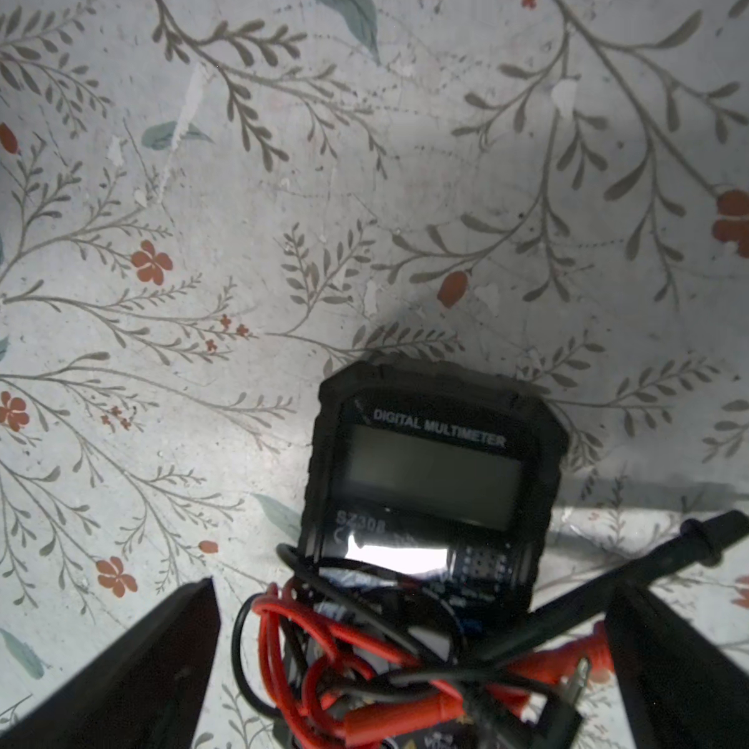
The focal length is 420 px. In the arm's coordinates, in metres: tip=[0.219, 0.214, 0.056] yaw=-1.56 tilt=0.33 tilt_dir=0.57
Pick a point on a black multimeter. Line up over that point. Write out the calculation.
Black multimeter: at (440, 445)
Spot straight below the gripper: (433, 552)
Gap right in the picture: about 0.001 m
Gap up in the picture: about 0.027 m
Picture right, in the arm's axes = (cos(yaw), sin(yaw)) = (cos(-1.56), sin(-1.56)) = (0.011, -1.000)
Picture up, in the arm's axes = (-sin(yaw), cos(yaw)) = (1.000, 0.011)
Move = gap right * picture right + gap up * picture up = 0.001 * (0.011, -1.000) + 0.027 * (1.000, 0.011) = (0.027, -0.001) m
New position = tip + move = (0.219, 0.214) + (0.027, -0.001) = (0.246, 0.213) m
Distance to move = sqrt(0.027^2 + (-0.001)^2) = 0.027 m
Lined up to begin with (within 0.02 m)? 0.027 >= 0.02, so no
